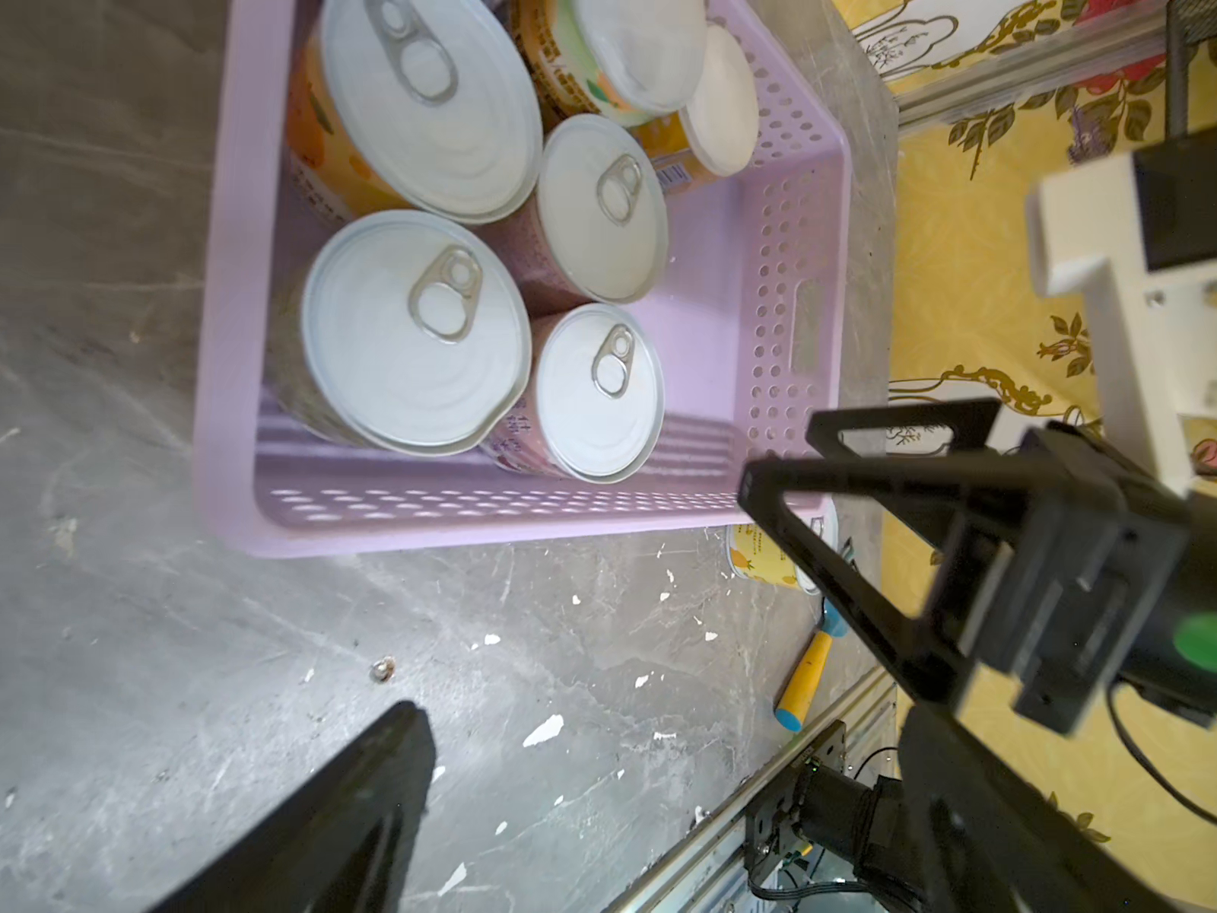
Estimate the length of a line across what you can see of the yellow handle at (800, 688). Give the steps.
Actual size ≈ 10.1 cm
Edge pixels: (785, 726), (824, 632)
Size in pixels = √((824 − 785)² + (726 − 632)²) = 102 px
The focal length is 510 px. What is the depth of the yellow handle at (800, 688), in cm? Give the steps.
Distance from the camera = focal length × actual size ÷ size in pixels = 510 × 10.1 ÷ 102 = 50.5 cm
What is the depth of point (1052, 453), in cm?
12.8
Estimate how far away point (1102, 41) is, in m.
0.596
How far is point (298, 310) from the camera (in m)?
0.146
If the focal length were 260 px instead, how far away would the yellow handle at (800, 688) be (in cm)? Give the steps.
Distance from the camera = focal length × actual size ÷ size in pixels = 260 × 10.1 ÷ 102 = 25.7 cm
